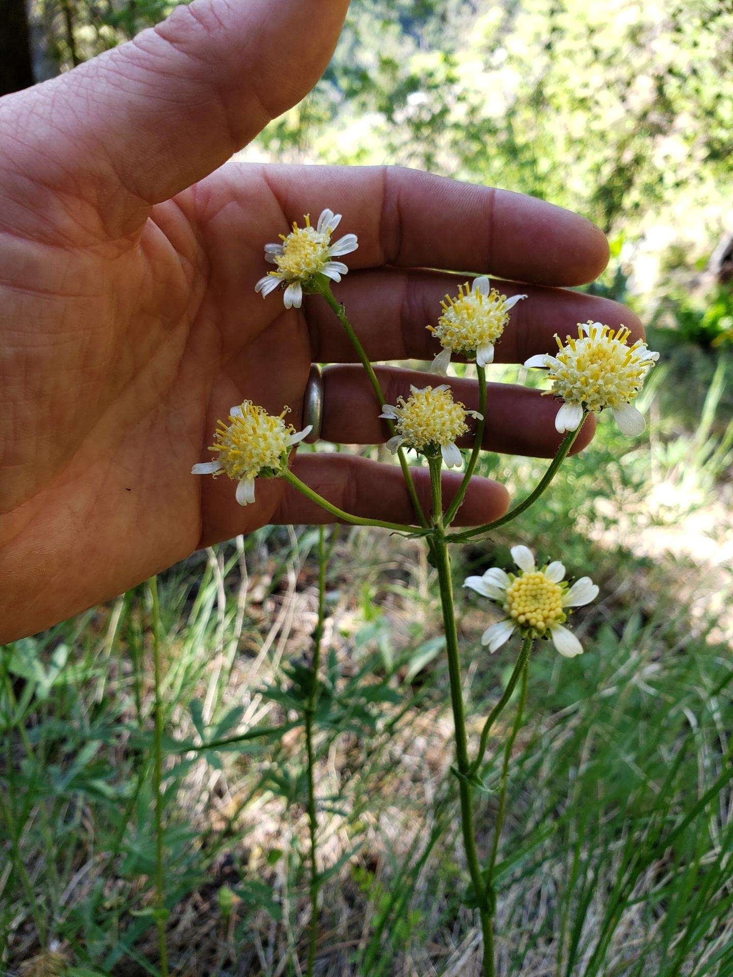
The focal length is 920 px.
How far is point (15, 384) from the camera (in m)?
0.180
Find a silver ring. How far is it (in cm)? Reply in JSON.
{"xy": [314, 403], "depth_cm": 22.3}
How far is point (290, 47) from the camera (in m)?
0.167
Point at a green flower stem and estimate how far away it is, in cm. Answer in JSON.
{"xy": [377, 393], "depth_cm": 17.4}
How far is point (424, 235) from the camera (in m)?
0.217
